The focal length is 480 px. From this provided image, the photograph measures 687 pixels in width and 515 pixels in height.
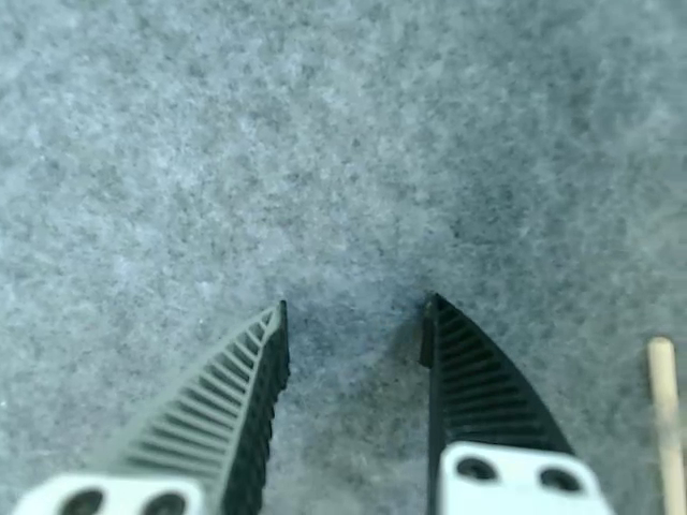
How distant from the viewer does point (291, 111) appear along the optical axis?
0.102m

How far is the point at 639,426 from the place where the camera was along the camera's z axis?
13.2 centimetres

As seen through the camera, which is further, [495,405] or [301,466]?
[301,466]

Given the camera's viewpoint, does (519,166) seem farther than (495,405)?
Yes

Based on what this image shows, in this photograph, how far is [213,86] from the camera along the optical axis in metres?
0.101

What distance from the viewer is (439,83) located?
10.0 centimetres

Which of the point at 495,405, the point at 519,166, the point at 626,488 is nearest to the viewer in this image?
the point at 495,405

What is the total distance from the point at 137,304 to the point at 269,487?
60mm

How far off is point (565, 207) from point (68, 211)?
111 millimetres

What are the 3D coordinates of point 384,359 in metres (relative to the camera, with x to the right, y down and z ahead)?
(0.010, 0.025, 0.120)

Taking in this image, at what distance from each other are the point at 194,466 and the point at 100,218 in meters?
0.062

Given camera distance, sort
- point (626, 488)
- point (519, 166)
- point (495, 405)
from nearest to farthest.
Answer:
point (495, 405)
point (519, 166)
point (626, 488)

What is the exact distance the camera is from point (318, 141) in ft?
0.341

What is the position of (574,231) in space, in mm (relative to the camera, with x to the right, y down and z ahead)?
(53, -6, 112)

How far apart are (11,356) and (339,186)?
0.294 ft

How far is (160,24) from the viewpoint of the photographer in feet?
0.321

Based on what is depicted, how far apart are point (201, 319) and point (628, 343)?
107 mm

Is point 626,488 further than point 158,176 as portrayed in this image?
Yes

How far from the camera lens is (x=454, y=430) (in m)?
0.081

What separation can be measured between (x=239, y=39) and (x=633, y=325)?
0.114 metres

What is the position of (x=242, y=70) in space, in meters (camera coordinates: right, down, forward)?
(-0.021, -0.039, 0.100)

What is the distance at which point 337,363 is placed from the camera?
4.72 inches

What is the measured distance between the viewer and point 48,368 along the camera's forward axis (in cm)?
11.9
